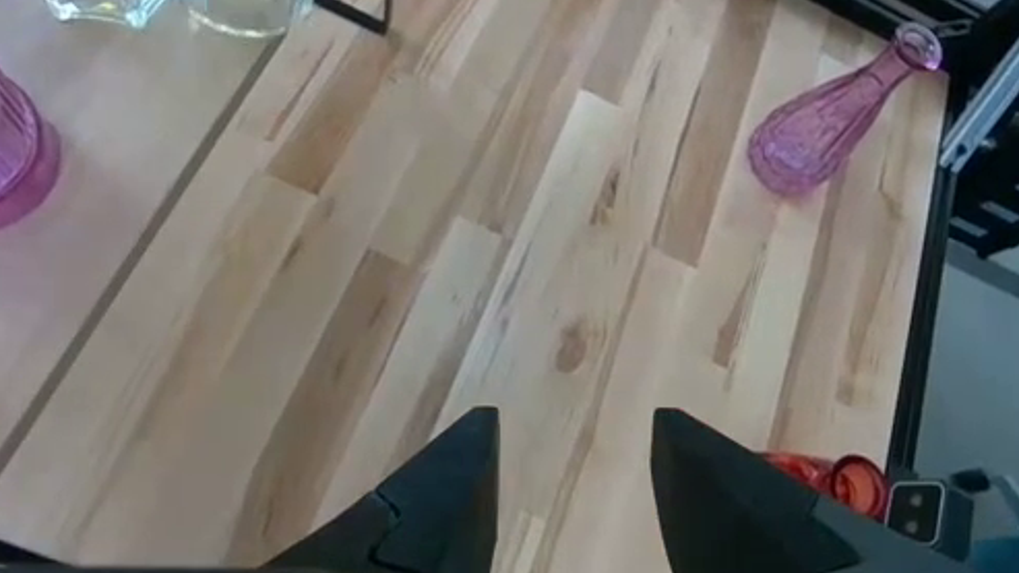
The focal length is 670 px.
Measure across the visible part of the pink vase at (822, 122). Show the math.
Real size ~ 14.8 cm
Edge pixels: (763, 182), (919, 26)
Apparent size = sqrt((919 - 763)**2 + (182 - 26)**2) = 221 px
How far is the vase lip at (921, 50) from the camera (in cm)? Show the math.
Real size ~ 3.5 cm
Edge pixels: (898, 27), (938, 66)
Apparent size = sqrt((938 - 898)**2 + (66 - 27)**2) = 56 px
Depth = focal length * real size / apparent size = 670 * 3.5 / 56 = 41.9 cm
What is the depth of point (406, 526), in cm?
6.7
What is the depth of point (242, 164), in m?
0.44
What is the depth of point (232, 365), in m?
0.40
